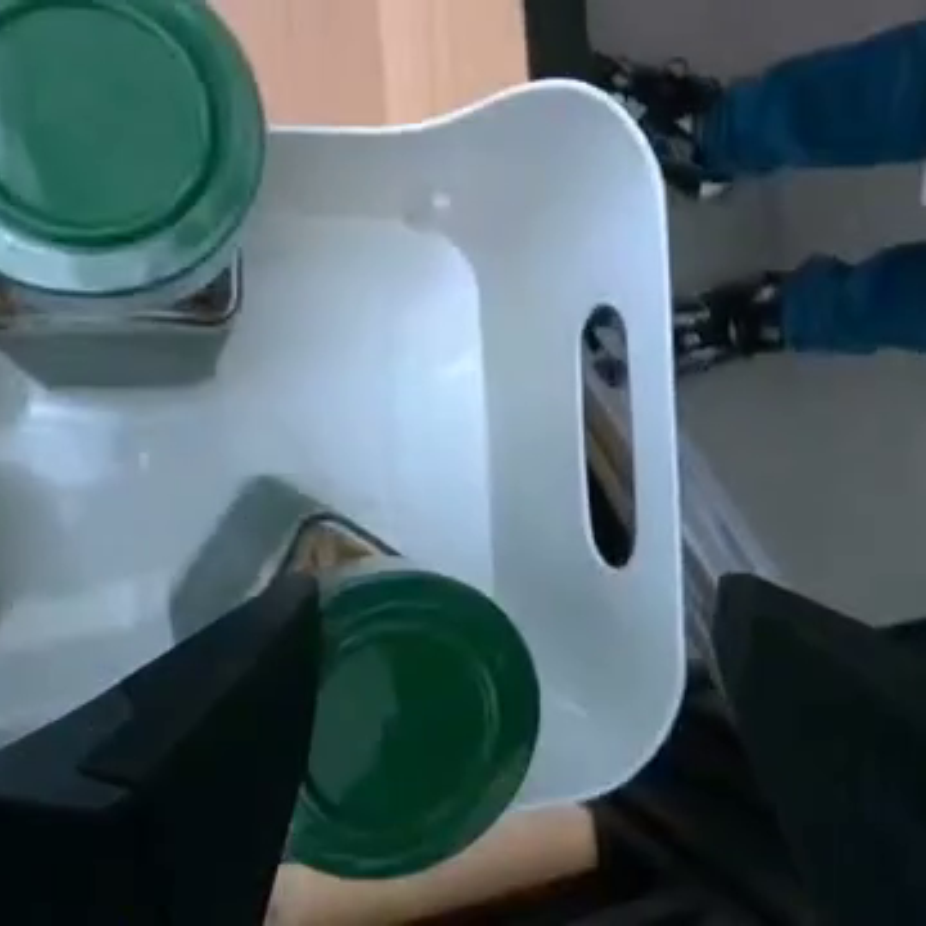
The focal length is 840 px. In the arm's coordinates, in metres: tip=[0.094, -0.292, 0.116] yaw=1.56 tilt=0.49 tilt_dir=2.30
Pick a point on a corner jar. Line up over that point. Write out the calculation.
Corner jar: pixel (410, 721)
Where the gripper would land: (304, 532)
Error right in the picture ≈ -0.011 m (measured in the arm's xy plane; from this camera angle, the point appears right of the landing spot)
Error up in the picture ≈ -0.015 m
Picture right, in the arm's axes = (cos(yaw), sin(yaw)) = (cos(1.56), sin(1.56)) = (0.011, 1.000)
Picture up, in the arm's axes = (-sin(yaw), cos(yaw)) = (-1.000, 0.011)
Move = error right × picture right + error up × picture up = -0.011 × (0.011, 1.000) + (-0.015) × (-1.000, 0.011) = (0.015, -0.011) m
Target = tip + move = (0.094, -0.292) + (0.015, -0.011) = (0.109, -0.303) m
Distance to move = √(0.015² + (-0.011)²) = 0.019 m
Lined up already (within 0.02 m)? 0.019 < 0.02, so yes
